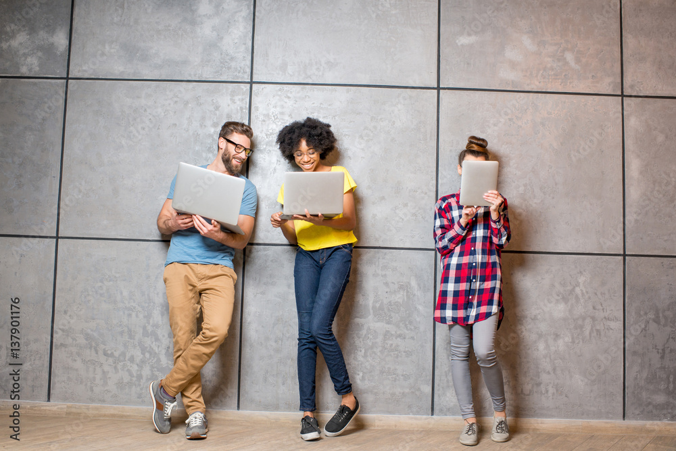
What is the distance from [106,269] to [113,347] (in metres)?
0.50

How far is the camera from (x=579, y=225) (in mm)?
2795

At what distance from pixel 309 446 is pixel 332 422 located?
20cm

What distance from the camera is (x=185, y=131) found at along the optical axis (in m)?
2.81

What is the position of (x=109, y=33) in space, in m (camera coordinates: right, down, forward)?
(-1.50, -1.26, 2.86)

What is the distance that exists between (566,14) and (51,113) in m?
3.45

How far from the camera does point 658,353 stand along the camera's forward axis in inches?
108

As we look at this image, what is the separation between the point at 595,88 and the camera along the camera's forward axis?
9.36 ft

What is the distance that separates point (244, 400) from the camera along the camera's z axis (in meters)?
2.72

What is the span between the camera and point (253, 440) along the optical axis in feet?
7.71

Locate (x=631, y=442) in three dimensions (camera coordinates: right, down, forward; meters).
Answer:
(1.70, 1.25, 2.52)

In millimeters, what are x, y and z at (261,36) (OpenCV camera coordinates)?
(-501, -1235, 2842)

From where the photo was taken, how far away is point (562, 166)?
2.81 m

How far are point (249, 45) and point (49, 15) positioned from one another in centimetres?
135

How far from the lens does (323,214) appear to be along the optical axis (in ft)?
7.49

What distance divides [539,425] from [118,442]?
7.93ft

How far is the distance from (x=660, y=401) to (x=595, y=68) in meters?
2.16

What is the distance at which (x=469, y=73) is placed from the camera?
2842mm
